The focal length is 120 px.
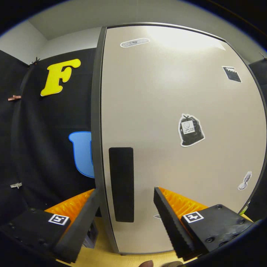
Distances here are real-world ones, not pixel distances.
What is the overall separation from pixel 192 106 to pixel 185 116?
0.069 feet

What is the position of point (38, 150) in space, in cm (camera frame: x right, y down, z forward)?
(-54.7, 10.9, 54.2)

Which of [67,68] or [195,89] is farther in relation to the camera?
[67,68]

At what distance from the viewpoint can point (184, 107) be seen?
15.4cm

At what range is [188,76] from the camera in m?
0.154

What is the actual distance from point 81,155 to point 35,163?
0.323 m

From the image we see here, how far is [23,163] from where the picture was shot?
1.638ft

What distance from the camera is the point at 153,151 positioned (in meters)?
0.153

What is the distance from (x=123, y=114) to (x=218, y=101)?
0.149 metres

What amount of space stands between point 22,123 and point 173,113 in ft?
2.722

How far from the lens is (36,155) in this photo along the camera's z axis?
53.6 centimetres

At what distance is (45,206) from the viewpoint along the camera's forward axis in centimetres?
50.9

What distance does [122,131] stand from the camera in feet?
0.505

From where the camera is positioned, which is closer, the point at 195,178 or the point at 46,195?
the point at 195,178

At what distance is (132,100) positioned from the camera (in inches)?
6.10

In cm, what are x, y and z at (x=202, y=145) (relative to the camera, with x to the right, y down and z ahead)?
(9.8, 1.9, 15.2)

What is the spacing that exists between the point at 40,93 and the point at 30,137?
321 millimetres

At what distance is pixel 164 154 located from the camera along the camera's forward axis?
6.03 inches

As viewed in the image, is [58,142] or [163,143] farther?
[58,142]

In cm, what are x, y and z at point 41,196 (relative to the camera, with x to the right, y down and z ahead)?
(-58.7, 46.2, 51.0)

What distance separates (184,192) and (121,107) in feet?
0.553
